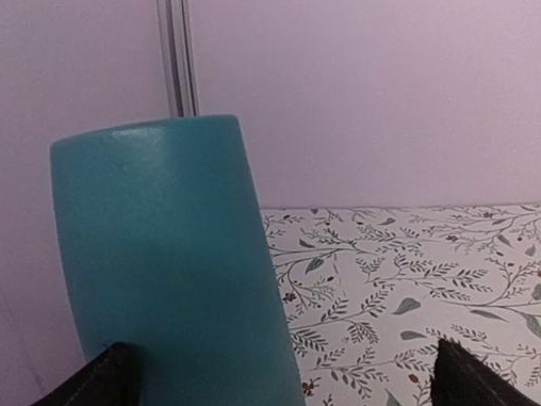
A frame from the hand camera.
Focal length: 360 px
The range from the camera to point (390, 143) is 0.47m.
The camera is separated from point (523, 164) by 0.44m.
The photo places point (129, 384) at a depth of 0.09m.
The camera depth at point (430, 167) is 0.47m.
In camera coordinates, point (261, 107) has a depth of 0.48m.
